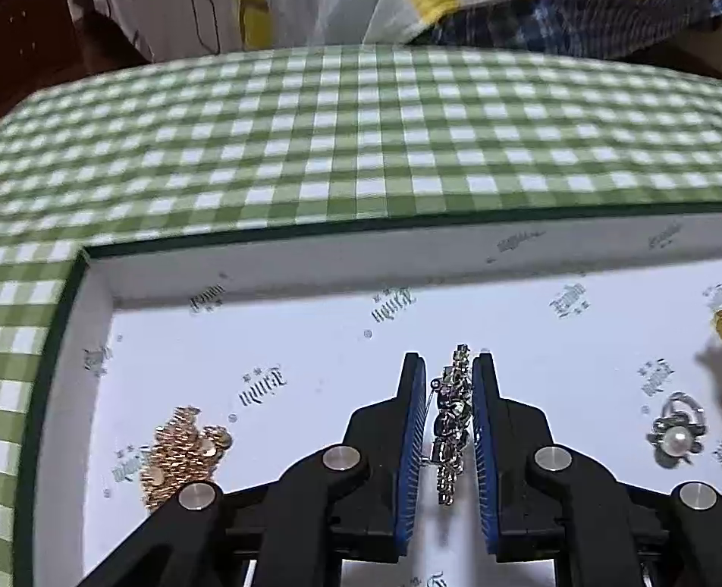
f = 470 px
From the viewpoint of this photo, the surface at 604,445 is 14 cm away.
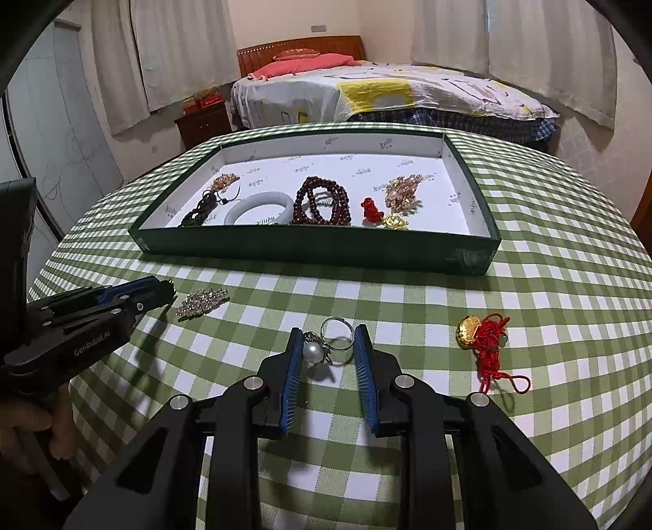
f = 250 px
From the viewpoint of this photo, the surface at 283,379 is 8 cm away.
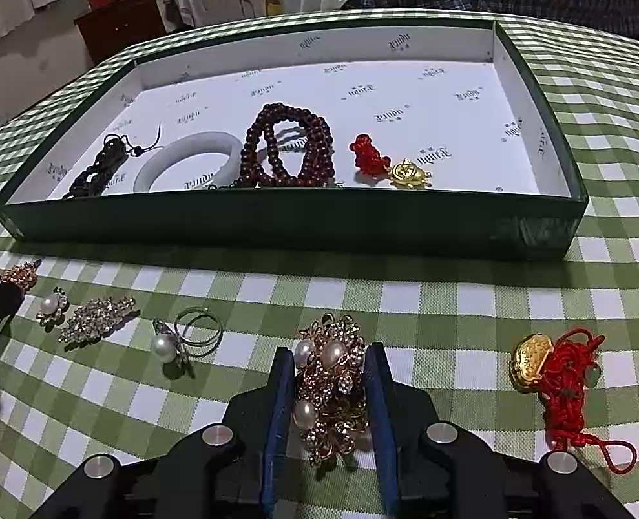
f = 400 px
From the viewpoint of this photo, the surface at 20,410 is 14 cm away.
